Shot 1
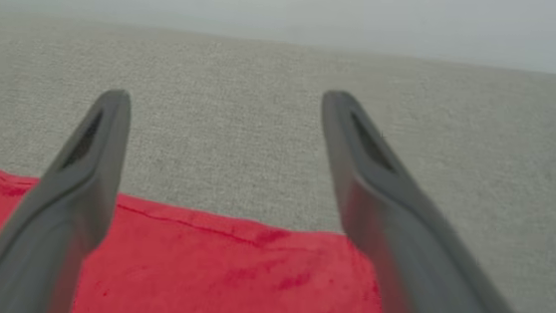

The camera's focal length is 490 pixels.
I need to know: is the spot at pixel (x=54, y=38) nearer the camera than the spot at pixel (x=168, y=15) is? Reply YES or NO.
YES
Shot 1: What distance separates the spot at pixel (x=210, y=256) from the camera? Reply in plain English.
From where the picture was taken, the spot at pixel (x=210, y=256) is about 10 inches away.
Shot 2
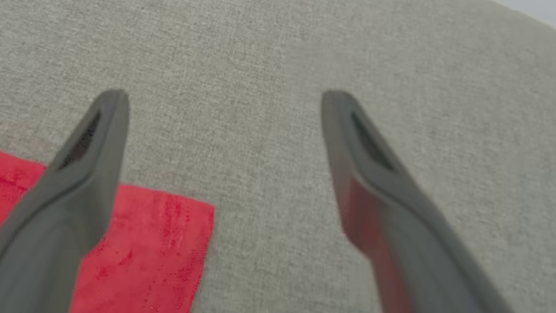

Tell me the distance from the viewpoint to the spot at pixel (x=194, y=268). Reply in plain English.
The distance between the lens and the spot at pixel (x=194, y=268) is 8 inches.
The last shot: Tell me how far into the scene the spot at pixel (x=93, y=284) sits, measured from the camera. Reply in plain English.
Seen from the camera, the spot at pixel (x=93, y=284) lies at a depth of 7 inches.
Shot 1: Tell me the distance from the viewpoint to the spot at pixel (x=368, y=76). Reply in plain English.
From where the picture was taken, the spot at pixel (x=368, y=76) is about 16 inches away.
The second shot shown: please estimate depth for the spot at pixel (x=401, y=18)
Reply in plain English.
The camera is separated from the spot at pixel (x=401, y=18) by 13 inches.
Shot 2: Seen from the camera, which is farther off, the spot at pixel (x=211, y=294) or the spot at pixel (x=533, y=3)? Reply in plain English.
Between the spot at pixel (x=211, y=294) and the spot at pixel (x=533, y=3), the greater distance from the camera belongs to the spot at pixel (x=533, y=3).
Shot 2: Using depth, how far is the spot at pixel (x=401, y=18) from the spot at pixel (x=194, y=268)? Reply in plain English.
Measured in 3D, the distance from the spot at pixel (x=401, y=18) to the spot at pixel (x=194, y=268) is 9 inches.
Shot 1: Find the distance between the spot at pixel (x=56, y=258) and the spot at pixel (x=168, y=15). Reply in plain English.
From the spot at pixel (x=56, y=258) to the spot at pixel (x=168, y=15) it is 24 inches.
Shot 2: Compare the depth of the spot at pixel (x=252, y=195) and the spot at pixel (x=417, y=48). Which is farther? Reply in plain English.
Looking at the spot at pixel (x=252, y=195) and the spot at pixel (x=417, y=48), the one further back is the spot at pixel (x=417, y=48).
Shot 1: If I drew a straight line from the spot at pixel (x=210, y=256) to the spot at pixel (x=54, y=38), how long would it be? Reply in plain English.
The segment joining the spot at pixel (x=210, y=256) and the spot at pixel (x=54, y=38) has a length of 11 inches.
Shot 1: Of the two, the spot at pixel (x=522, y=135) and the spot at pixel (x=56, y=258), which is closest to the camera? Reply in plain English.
Of the spot at pixel (x=522, y=135) and the spot at pixel (x=56, y=258), nearest the camera position is the spot at pixel (x=56, y=258).
